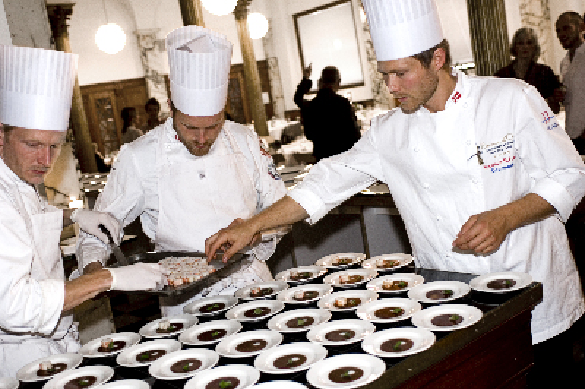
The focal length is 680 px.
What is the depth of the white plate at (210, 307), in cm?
234.3
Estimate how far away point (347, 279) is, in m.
2.38
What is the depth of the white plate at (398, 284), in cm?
226.5
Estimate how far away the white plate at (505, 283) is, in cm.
210.9
